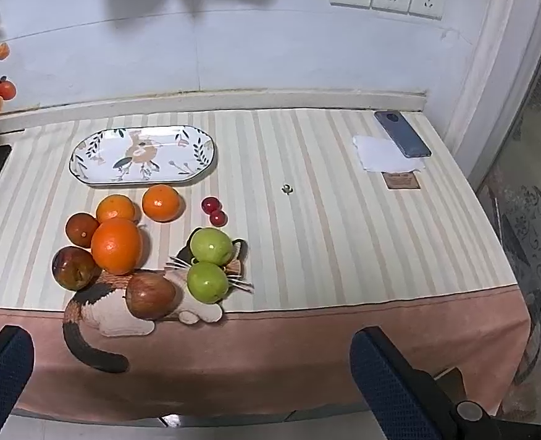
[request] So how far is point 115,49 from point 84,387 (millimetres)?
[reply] 622
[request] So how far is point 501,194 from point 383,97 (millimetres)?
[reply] 370
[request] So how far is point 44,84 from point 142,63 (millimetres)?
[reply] 227
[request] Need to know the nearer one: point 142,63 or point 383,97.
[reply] point 142,63
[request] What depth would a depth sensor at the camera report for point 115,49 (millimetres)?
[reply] 659
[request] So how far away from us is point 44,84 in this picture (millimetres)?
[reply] 678
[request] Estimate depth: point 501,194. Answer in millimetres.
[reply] 806
